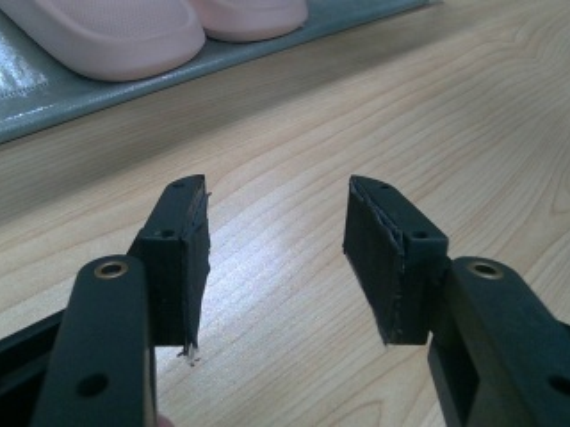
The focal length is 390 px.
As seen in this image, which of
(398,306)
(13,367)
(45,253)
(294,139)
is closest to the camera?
(13,367)

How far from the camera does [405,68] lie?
0.308 meters

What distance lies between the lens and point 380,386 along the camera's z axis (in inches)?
6.46

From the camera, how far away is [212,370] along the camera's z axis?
14.9 centimetres

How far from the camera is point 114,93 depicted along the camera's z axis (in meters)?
0.206

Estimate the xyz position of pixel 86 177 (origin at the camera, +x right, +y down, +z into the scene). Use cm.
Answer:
(-9.6, -1.8, 18.0)

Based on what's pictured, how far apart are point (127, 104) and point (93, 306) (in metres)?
0.178

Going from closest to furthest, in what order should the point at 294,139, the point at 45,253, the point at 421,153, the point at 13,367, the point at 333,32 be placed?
the point at 13,367
the point at 45,253
the point at 294,139
the point at 421,153
the point at 333,32

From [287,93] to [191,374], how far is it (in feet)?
0.597

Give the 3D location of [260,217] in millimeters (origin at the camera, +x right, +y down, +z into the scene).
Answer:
(-12, 2, 194)

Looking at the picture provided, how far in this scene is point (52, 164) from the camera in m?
0.178

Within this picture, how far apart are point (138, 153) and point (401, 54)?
232 millimetres

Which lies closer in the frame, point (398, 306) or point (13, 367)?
point (13, 367)

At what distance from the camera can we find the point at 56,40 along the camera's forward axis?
191mm

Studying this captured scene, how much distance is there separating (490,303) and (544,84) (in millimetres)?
366

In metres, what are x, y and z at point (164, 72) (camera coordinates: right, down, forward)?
(-0.068, -0.080, 0.213)

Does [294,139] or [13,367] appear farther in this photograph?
[294,139]

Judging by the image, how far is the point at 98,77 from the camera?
0.652ft

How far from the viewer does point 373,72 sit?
295 mm

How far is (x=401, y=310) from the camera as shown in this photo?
0.275ft

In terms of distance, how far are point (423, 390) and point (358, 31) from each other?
10.77 inches

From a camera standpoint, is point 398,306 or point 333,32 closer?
point 398,306

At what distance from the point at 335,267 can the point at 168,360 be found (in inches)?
3.46
